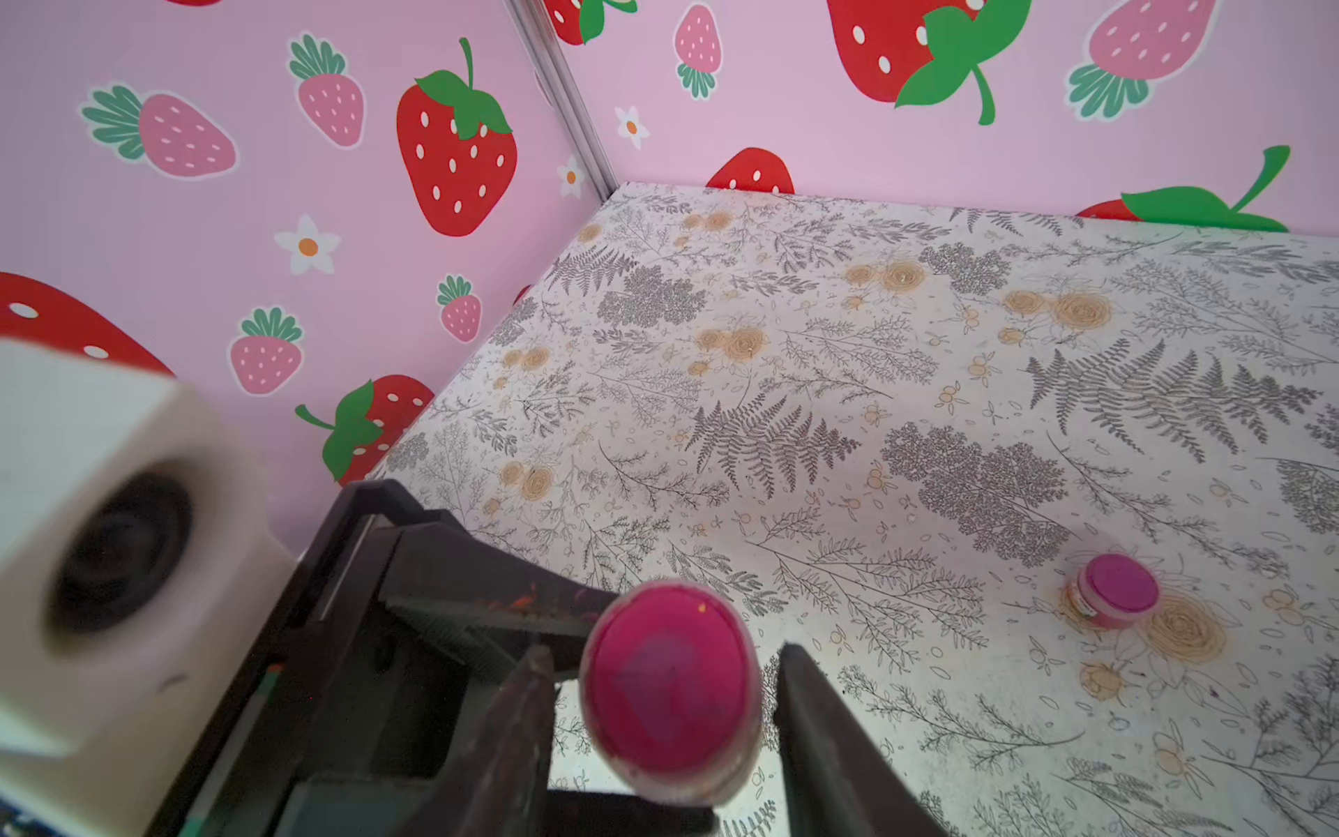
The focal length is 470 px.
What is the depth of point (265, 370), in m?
0.550
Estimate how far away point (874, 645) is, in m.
0.325
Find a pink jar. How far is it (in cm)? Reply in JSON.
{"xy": [1113, 591], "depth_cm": 27.0}
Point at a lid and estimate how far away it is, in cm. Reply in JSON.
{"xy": [667, 664], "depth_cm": 8.2}
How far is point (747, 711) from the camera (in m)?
0.078
